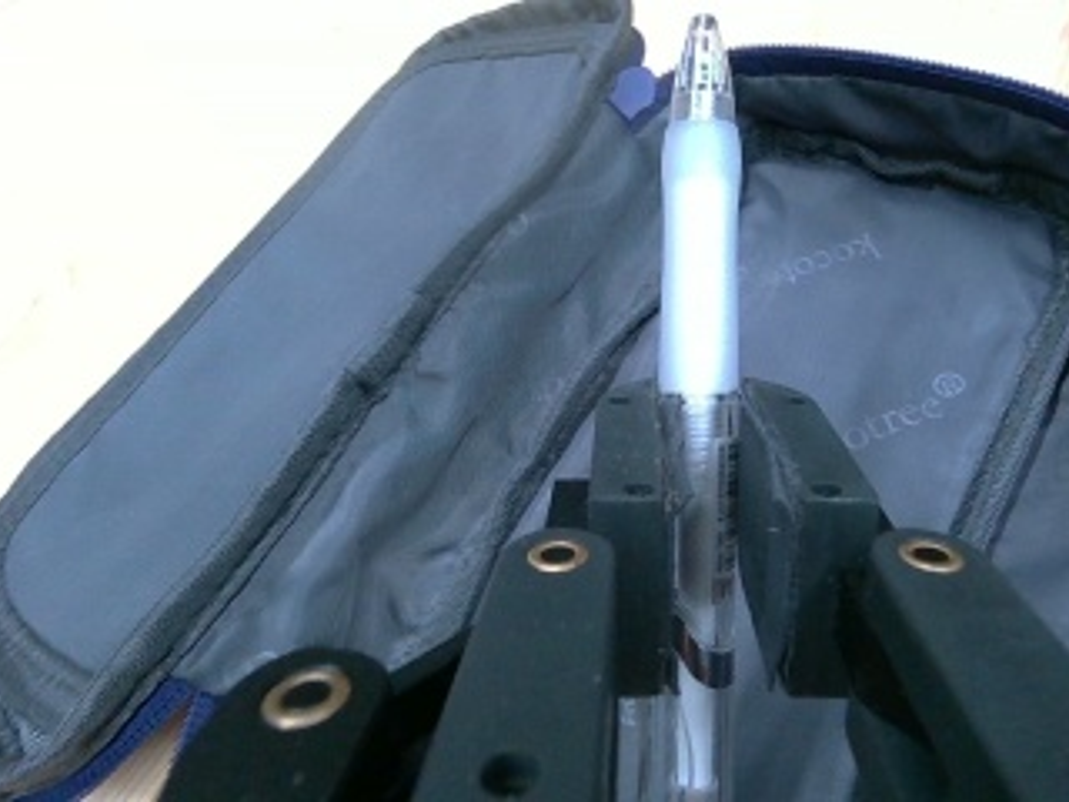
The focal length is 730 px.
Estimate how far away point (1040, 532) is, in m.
0.135
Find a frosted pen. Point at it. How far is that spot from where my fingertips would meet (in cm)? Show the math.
Where the fingertips would meet: at (690, 449), depth ≈ 11.4 cm
Frosted pen: at (699, 375), depth ≈ 10.4 cm
Ahead = object depth - fingertip depth = 10.4 - 11.4 = -1.0 cm
Right of the fingertips ≈ 0.1 cm
Down from the fingertips ≈ -1.1 cm
Straight-line distance = √(ahead² + right² + down²) = √((-1.0)² + 0.1² + (-1.1)²) = 1.5 cm
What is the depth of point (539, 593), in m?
0.066
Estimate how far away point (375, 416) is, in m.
0.149
